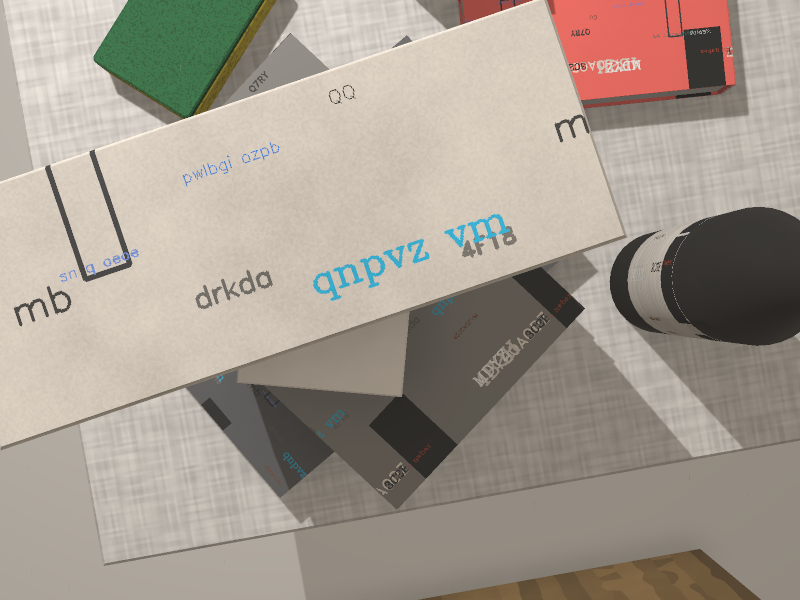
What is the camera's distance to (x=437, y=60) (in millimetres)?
196

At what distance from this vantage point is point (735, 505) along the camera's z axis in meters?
1.108

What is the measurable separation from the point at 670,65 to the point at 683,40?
16 mm

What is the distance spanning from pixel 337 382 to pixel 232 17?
21.9 centimetres

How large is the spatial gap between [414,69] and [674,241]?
0.242 meters

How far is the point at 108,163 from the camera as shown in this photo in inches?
7.72

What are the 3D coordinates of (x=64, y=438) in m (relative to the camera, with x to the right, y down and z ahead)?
(-0.440, 0.182, 1.108)

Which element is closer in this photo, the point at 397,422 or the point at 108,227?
the point at 108,227

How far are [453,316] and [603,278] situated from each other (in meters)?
0.105

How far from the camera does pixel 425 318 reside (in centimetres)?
45.8

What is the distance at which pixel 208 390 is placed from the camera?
0.477 m

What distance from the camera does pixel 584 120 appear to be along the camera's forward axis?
0.643 feet

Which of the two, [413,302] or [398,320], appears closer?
[413,302]

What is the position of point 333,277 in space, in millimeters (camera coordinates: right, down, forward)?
(-15, -5, 196)

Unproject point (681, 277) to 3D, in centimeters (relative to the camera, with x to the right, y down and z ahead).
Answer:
(12.5, -1.0, 37.4)

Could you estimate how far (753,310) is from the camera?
1.104 feet

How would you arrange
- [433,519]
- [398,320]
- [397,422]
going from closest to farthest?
[398,320]
[397,422]
[433,519]

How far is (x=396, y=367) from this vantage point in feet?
1.353

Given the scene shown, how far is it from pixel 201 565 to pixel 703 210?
2.788 ft

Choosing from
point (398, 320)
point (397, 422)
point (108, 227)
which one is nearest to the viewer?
point (108, 227)

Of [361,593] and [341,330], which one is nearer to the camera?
[341,330]

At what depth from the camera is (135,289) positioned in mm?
196

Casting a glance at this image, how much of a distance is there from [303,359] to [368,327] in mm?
35
